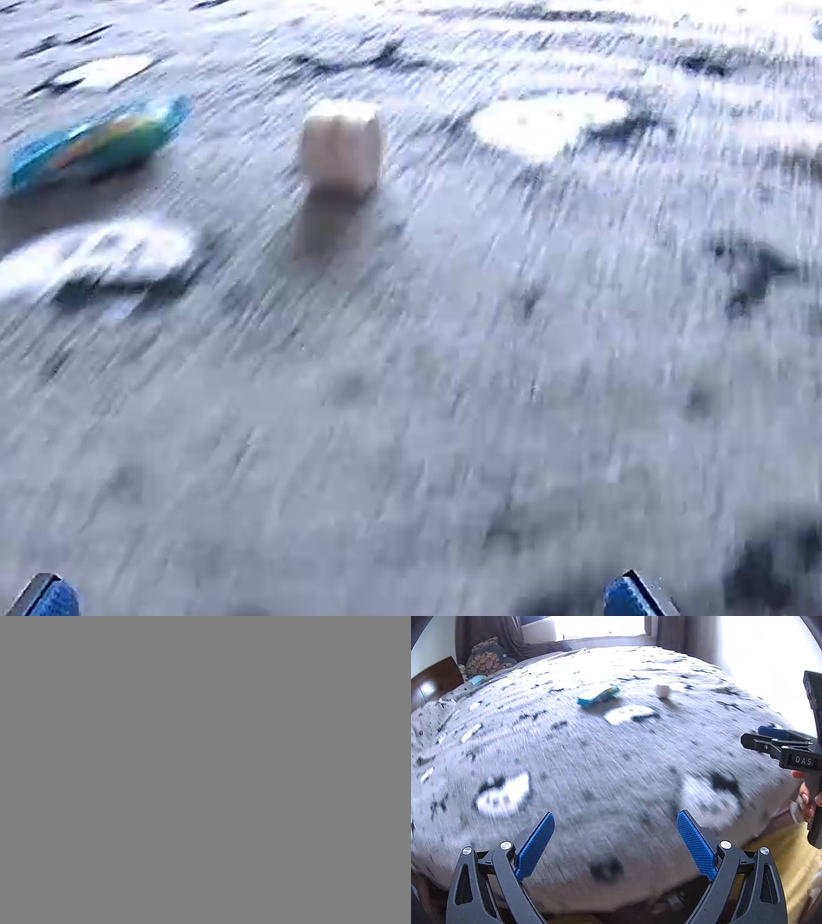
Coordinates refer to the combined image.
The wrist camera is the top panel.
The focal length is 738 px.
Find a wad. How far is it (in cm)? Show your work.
Position in the image: (338, 146)
Opposite edges: (297, 151), (386, 151)
Size in pixels = 386 - 297 = 89 px
Physical size ≈ 3.5 cm
Distance from the camera = focal length × physical size / size in pixels = 738 × 3.5 / 89 = 29.0 cm
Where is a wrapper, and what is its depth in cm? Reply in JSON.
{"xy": [97, 146], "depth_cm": 31.6}
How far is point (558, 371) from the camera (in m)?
0.200
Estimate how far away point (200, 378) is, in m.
0.219
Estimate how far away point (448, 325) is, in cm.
22.0
